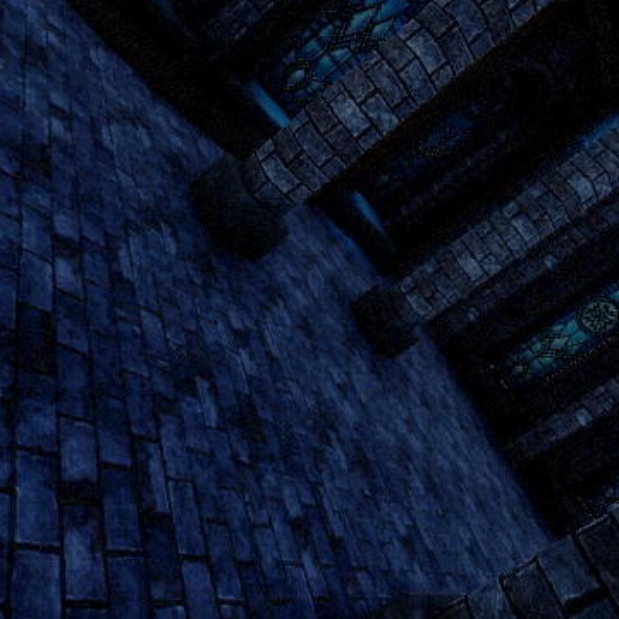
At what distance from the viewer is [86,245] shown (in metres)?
3.32

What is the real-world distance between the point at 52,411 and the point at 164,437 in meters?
0.62

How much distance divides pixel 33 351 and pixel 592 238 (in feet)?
36.5

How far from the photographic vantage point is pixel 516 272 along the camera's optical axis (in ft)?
38.1

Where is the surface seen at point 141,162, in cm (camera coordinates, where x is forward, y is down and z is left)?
(475, -128, 144)

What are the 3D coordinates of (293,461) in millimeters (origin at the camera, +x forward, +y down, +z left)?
(3758, 1010, 102)

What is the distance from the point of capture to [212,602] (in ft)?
8.07

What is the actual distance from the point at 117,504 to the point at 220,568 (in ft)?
1.98

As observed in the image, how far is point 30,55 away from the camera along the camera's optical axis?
4.23 meters

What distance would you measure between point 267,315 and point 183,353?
157 centimetres

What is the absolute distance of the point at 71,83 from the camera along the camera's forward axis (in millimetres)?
4550

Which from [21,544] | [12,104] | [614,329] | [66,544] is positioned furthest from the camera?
[614,329]

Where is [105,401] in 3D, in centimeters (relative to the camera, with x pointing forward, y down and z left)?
(266, 43, 95)

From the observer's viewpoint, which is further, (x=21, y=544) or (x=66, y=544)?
(x=66, y=544)

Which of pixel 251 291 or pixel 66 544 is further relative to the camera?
pixel 251 291

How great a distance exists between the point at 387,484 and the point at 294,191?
2739 millimetres

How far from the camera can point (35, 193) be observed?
3206mm

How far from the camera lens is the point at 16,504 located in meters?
2.01

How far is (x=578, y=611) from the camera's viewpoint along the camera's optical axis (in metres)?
2.46

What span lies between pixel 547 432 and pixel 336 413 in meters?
6.81

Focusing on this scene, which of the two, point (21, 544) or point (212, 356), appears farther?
point (212, 356)

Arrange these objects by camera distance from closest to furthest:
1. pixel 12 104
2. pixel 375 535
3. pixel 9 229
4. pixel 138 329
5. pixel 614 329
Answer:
pixel 9 229 → pixel 138 329 → pixel 12 104 → pixel 375 535 → pixel 614 329

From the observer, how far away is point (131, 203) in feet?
13.5
